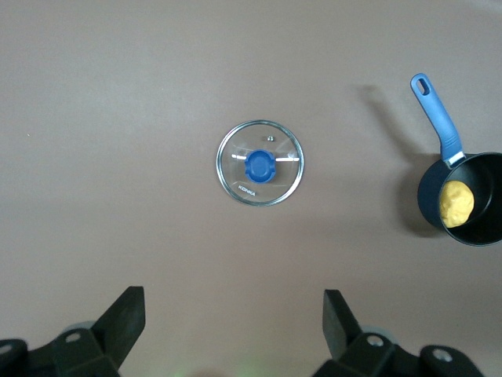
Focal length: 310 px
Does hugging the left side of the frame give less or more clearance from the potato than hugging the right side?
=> more
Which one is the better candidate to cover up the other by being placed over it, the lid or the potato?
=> the lid
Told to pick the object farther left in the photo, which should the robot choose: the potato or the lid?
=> the lid
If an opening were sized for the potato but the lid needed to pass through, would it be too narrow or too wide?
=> too narrow
